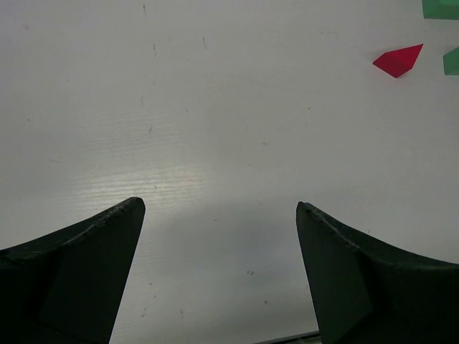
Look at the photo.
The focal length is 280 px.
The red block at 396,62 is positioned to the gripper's right.
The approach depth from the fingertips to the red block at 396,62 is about 271 millimetres.
